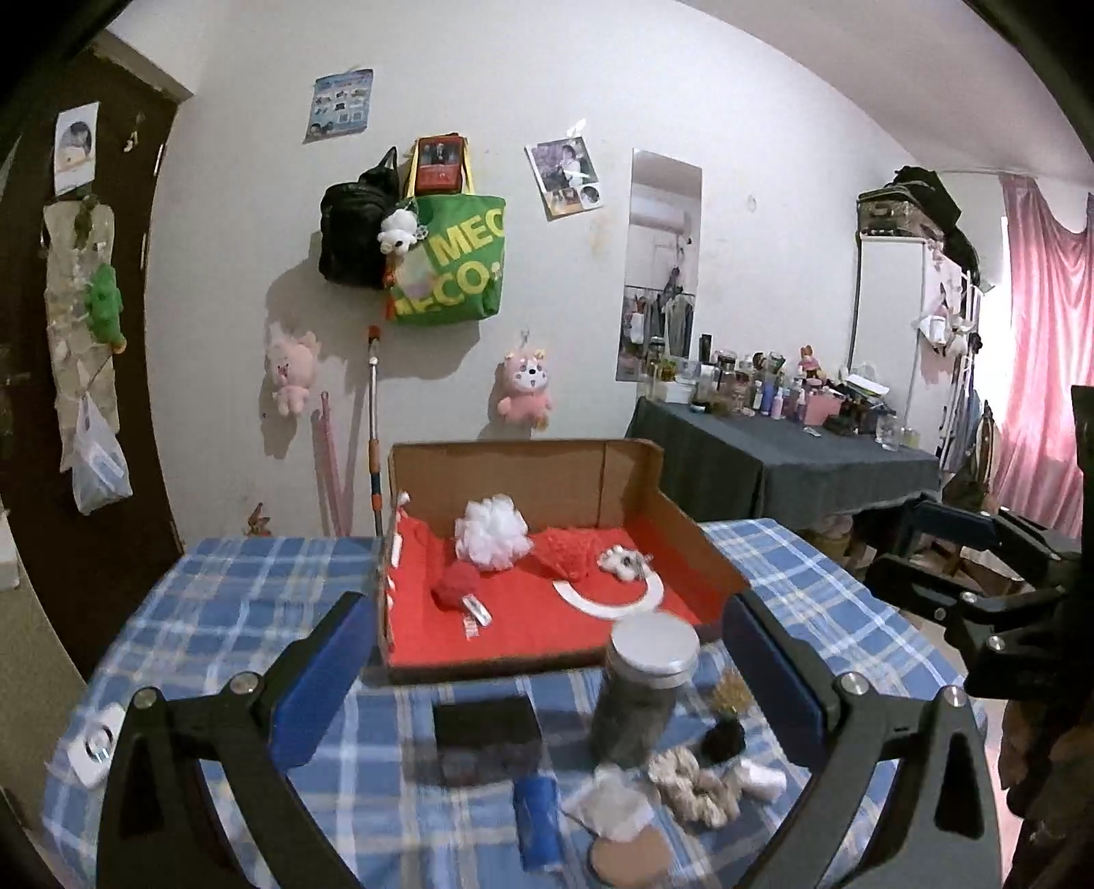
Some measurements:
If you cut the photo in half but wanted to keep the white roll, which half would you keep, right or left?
right
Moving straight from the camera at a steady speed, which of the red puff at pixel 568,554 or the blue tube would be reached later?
the red puff
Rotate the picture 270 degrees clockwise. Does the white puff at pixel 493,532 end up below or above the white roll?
below
